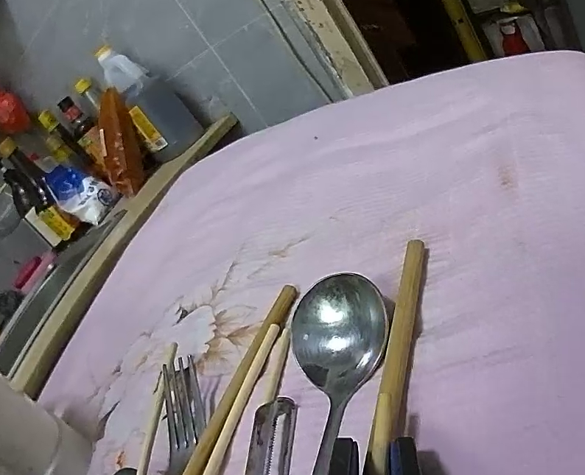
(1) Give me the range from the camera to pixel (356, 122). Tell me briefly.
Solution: Around 35.4 centimeters.
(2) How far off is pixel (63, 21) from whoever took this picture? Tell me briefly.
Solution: Roughly 76.5 centimeters from the viewpoint.
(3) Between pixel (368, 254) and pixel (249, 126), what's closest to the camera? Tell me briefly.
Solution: Going with pixel (368, 254).
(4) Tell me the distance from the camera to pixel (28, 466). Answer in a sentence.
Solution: The depth is 21.0 centimeters.
